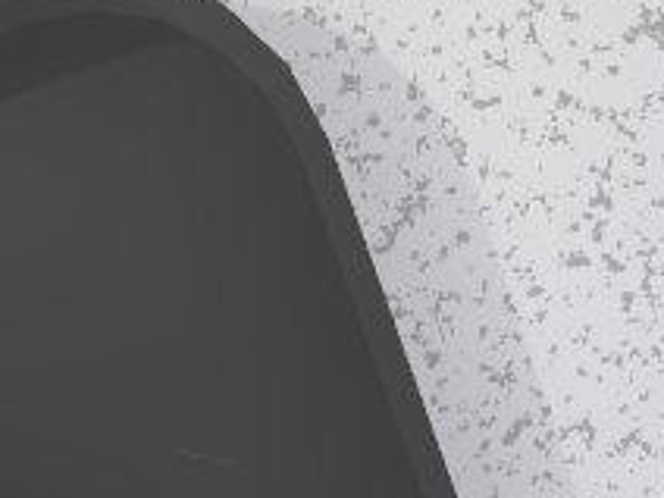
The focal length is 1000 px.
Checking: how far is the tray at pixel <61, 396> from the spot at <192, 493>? About 3.8 cm.
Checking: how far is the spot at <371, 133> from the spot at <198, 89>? About 4.0 cm.
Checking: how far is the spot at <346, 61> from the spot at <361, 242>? About 5.0 cm.
